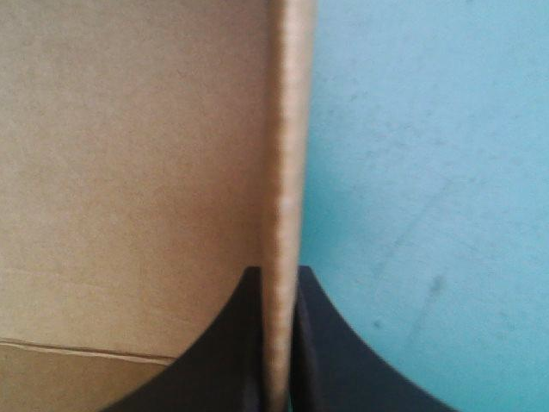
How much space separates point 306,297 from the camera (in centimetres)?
10.0

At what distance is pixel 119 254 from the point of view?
7.95 inches

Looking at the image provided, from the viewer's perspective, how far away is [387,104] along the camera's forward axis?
214 mm

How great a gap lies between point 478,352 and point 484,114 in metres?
0.128

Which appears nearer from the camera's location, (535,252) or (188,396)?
(188,396)

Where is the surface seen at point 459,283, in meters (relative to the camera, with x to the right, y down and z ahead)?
(0.099, 0.041, 0.231)

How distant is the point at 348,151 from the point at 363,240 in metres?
0.048

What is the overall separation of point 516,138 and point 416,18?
0.256ft

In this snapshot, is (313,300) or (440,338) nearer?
(313,300)

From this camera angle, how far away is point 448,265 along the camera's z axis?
229 mm

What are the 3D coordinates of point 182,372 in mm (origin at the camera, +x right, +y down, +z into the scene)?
(-15, 27, 71)

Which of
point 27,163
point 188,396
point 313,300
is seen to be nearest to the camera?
point 188,396

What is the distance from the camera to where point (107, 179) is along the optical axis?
0.196m

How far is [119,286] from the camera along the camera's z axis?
0.204 m

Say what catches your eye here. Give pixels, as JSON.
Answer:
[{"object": "box", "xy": [128, 153]}]

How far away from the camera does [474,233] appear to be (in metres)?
0.225

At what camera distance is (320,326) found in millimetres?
88

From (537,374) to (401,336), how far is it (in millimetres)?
77
